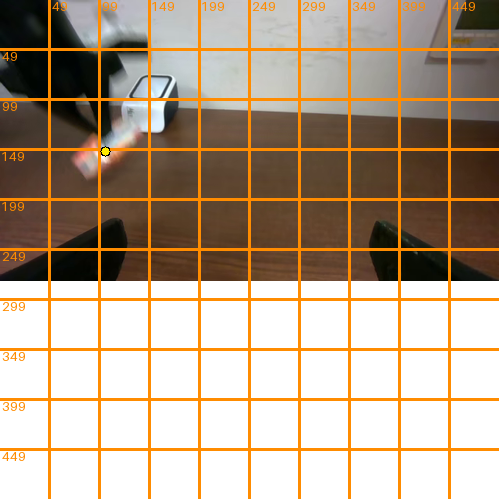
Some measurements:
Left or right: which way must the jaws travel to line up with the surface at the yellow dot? left
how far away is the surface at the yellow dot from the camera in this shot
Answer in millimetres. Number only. 288
